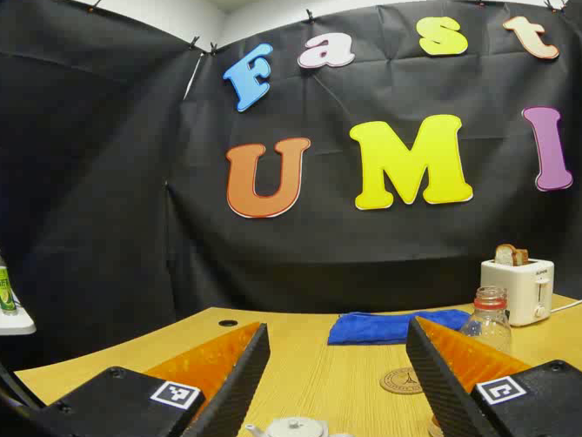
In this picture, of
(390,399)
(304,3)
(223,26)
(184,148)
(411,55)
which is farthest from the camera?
(223,26)

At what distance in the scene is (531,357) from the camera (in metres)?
0.263

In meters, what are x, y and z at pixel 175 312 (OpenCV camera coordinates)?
(-0.405, 0.359, 0.826)

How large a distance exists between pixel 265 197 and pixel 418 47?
755 mm

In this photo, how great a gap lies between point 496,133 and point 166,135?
1.098 m

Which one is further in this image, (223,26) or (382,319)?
(223,26)

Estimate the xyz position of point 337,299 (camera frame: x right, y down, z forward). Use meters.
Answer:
(0.115, 0.245, 0.689)

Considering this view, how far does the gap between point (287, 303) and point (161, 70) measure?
1104 mm

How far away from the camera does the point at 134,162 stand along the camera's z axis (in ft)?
2.625

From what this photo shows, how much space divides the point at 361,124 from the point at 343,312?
59.6 cm

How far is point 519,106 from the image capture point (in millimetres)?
521

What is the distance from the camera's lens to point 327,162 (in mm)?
750

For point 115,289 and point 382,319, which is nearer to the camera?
point 382,319

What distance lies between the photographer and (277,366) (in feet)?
1.366

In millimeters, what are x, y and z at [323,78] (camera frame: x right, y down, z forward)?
(88, -527, 803)

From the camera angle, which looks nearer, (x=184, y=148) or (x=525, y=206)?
(x=525, y=206)

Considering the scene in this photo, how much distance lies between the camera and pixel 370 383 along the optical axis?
1.090ft

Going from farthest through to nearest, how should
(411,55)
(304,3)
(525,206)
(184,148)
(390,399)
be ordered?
1. (304,3)
2. (184,148)
3. (411,55)
4. (525,206)
5. (390,399)

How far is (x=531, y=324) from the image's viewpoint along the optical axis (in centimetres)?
37.1

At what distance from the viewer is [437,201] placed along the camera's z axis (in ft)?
2.018

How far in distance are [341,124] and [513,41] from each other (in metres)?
0.745

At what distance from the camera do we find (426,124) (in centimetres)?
63.8

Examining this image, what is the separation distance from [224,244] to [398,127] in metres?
0.629
